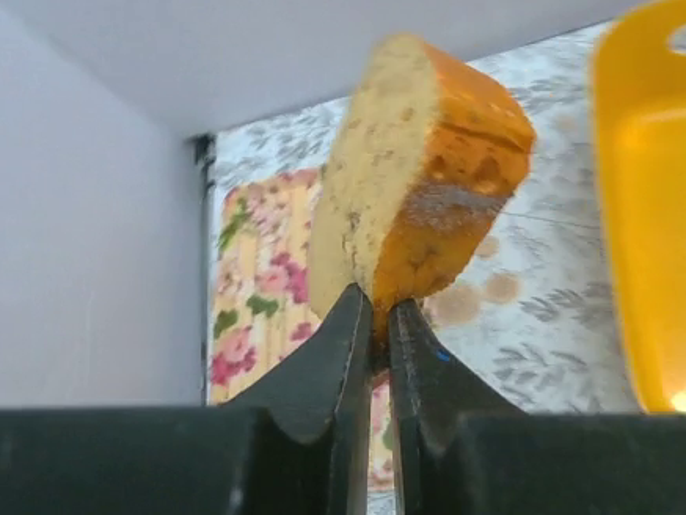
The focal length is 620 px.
Q: Between pixel column 3, row 123 and pixel column 661, row 8, what's closest to the camera?
1: pixel column 3, row 123
2: pixel column 661, row 8
A: 2
Q: How far away does pixel column 641, row 189 sit from the point where this was shot?
1: 24.5 centimeters
2: 6.3 centimeters
3: 48.1 centimeters
4: 12.5 centimeters
A: 3
Q: Pixel column 366, row 123 or pixel column 611, row 330: which one is nearer the camera?
1: pixel column 611, row 330
2: pixel column 366, row 123
A: 2
Q: Along the viewing direction, how far away is pixel column 658, row 105?
1: 34.3 centimeters
2: 16.9 centimeters
3: 48.8 centimeters
4: 24.0 centimeters
A: 3
Q: Quick one: depth of pixel column 145, row 237?
1: 28.2 centimeters
2: 61.4 centimeters
A: 2
